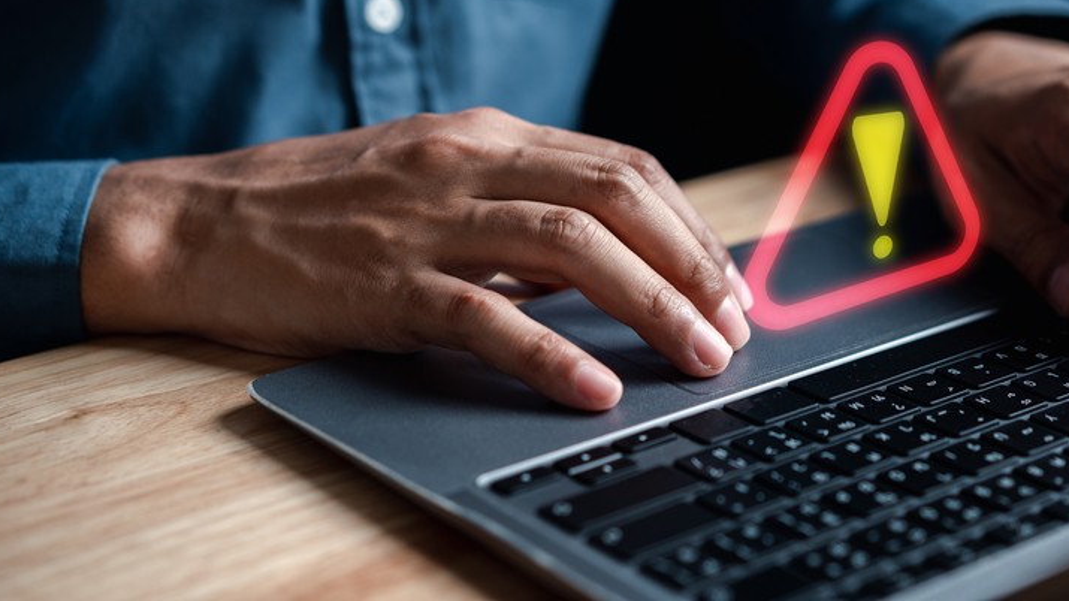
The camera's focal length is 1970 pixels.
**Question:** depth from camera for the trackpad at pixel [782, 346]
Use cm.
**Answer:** around 53 centimetres

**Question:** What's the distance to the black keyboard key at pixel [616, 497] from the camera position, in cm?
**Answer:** around 45 centimetres

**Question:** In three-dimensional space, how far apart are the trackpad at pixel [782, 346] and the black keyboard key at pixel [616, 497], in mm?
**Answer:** around 94 millimetres

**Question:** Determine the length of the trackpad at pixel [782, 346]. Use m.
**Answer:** around 0.13 metres

